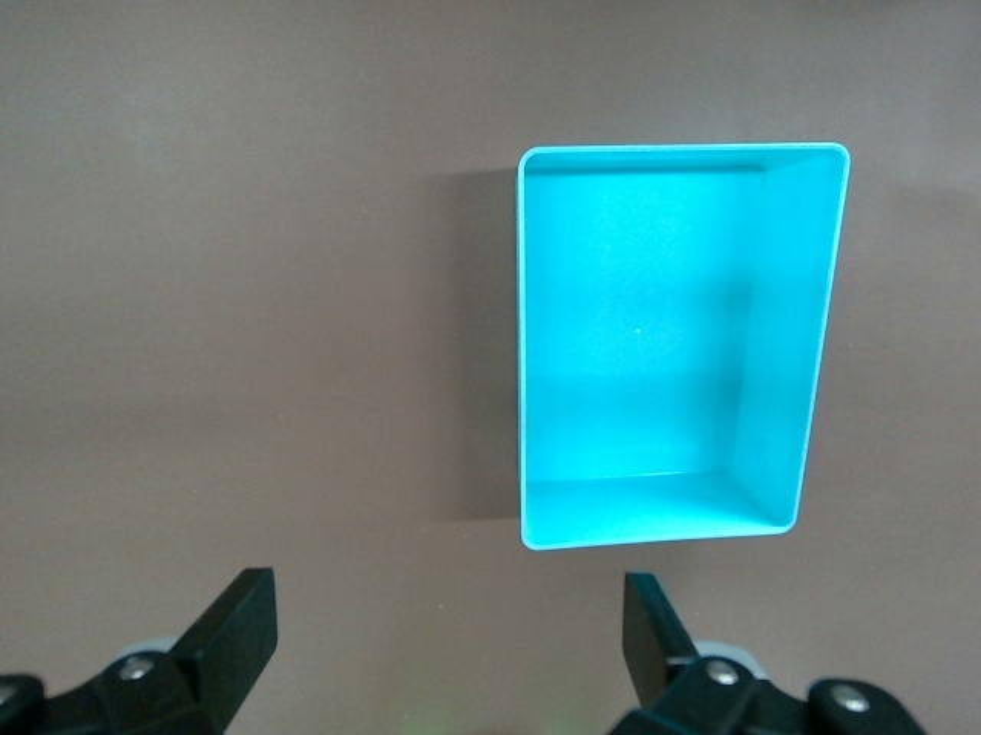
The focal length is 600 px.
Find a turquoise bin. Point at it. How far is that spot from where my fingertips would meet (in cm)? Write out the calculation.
Where the fingertips would meet: at (455, 585), depth ~ 16.4 cm
Turquoise bin: at (676, 264), depth ~ 54.2 cm
Ahead = object depth - fingertip depth = 54.2 - 16.4 = 37.8 cm
Right of the fingertips ~ 17.8 cm
Down from the fingertips ~ -15.7 cm
Distance = sqrt(ahead**2 + right**2 + down**2) = sqrt(37.8**2 + 17.8**2 + (-15.7)**2) = 44.6 cm
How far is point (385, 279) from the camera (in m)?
0.526
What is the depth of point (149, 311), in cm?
51.8
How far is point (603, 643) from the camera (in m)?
0.658
